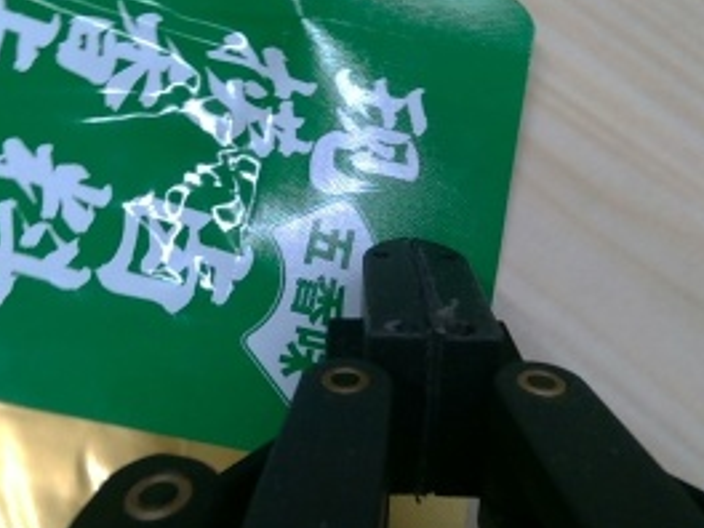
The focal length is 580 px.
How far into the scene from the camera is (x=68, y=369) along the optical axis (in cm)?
12.7

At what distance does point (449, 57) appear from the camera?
0.506ft

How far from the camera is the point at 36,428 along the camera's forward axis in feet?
0.405

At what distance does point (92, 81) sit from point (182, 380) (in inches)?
3.03

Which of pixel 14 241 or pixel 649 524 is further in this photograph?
pixel 14 241

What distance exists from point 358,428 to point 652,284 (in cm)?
11.5

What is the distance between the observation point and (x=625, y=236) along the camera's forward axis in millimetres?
150

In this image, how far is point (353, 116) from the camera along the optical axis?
146 millimetres

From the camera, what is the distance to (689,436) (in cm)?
13.9

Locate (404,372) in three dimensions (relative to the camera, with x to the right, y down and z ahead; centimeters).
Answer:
(0.7, 1.4, 7.6)

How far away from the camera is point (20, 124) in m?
0.139

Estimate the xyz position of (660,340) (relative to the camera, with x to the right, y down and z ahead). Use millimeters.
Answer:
(76, 19, 144)

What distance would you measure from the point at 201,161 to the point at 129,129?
20 mm

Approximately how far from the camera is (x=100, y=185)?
13.6 centimetres

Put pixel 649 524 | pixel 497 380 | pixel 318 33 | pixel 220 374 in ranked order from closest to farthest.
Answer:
pixel 649 524
pixel 497 380
pixel 220 374
pixel 318 33

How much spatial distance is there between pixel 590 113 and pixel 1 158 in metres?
0.151

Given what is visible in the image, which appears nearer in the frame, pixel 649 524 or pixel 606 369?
pixel 649 524

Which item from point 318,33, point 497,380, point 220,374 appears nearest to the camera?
point 497,380

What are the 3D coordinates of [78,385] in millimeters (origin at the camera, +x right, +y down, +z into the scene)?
(-59, 26, 126)

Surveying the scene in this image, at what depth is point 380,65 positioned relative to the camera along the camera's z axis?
151mm

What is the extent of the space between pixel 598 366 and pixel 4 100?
0.522 ft

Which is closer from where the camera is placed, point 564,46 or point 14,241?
point 14,241

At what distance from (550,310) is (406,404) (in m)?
0.079
